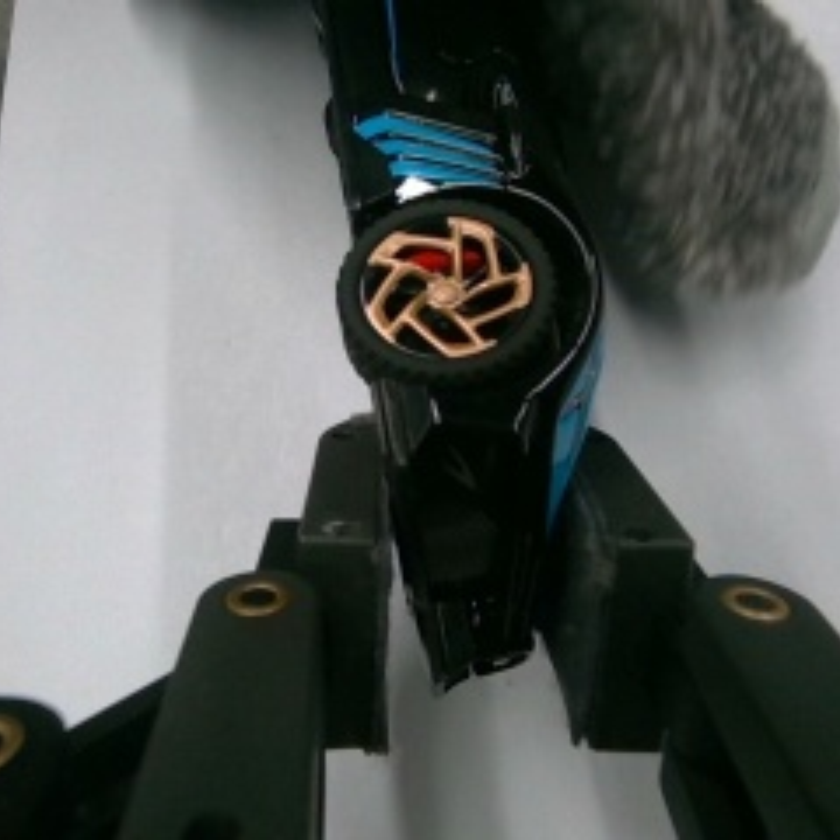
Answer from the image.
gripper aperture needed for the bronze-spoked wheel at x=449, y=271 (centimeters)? 2.0 cm
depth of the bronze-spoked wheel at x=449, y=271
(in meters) 0.072 m
